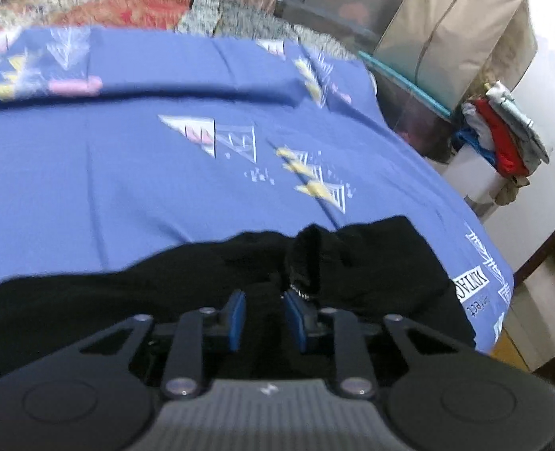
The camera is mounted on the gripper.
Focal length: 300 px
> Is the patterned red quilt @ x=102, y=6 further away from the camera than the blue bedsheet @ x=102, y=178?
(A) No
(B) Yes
B
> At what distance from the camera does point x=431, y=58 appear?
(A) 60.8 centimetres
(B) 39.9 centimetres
A
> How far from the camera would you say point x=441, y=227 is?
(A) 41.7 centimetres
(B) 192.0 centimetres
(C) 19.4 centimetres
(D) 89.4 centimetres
A
